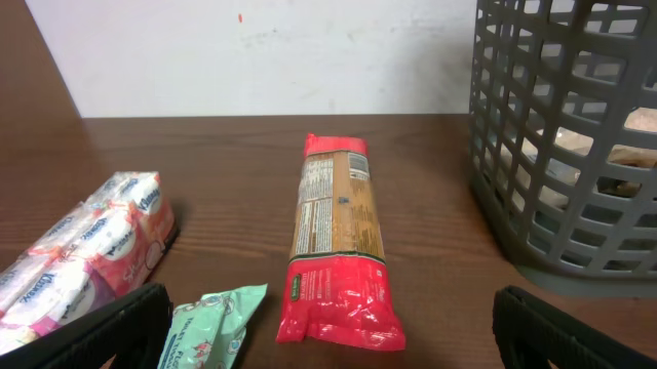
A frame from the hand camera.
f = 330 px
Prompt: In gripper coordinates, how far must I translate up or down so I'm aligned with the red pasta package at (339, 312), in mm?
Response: down 119 mm

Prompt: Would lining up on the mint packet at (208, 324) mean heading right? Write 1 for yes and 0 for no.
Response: 0

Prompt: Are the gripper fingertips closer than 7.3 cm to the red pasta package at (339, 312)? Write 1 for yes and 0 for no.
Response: 0

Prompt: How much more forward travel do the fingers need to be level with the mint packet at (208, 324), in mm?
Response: 83 mm

